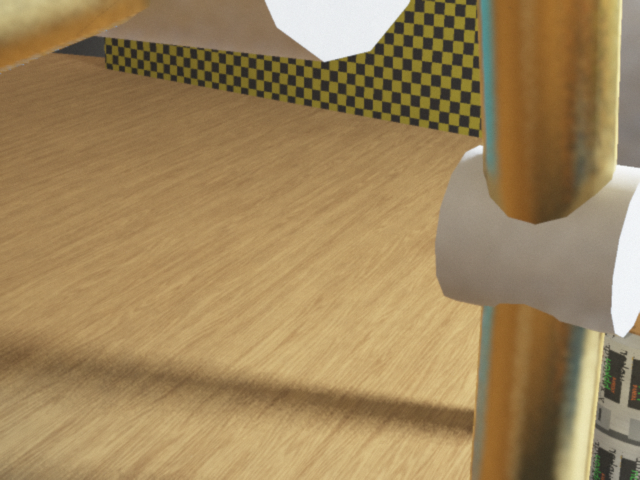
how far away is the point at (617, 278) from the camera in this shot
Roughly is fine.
Close to 0.43 m.
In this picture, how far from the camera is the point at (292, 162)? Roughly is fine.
Estimated at 3.89 m.
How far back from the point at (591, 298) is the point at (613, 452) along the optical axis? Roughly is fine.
The point at (613, 452) sits 0.13 m further back.
